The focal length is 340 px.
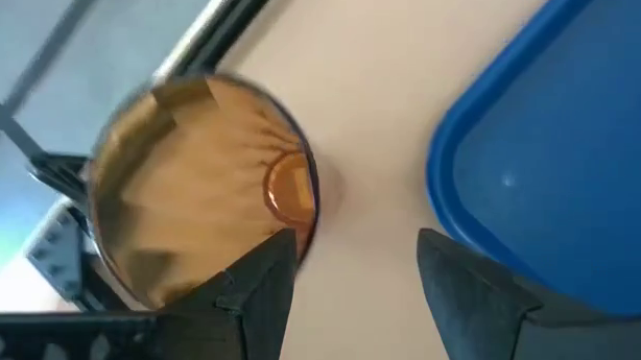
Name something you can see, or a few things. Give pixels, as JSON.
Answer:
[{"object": "amber cup", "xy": [193, 196]}]

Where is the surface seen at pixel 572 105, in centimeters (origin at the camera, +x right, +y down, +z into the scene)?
(18.1, -5.3, 23.7)

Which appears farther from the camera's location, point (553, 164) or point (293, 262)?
point (553, 164)

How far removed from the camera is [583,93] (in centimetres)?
23.6

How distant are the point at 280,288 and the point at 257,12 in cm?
26.1

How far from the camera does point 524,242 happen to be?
24.1 centimetres

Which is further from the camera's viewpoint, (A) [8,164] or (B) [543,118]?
(A) [8,164]

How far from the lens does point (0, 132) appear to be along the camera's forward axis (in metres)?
1.41

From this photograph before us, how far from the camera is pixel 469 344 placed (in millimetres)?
74

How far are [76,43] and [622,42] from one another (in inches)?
67.36

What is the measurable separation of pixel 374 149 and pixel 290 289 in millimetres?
181

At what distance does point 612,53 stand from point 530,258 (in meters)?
0.16

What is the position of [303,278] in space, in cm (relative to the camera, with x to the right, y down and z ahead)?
(-1.4, 7.9, 27.1)

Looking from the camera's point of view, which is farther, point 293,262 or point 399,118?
point 399,118

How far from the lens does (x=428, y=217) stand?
25.2 cm

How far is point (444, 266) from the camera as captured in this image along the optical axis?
3.30 inches

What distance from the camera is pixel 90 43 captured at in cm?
135.9

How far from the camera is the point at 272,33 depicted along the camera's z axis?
11.06 inches
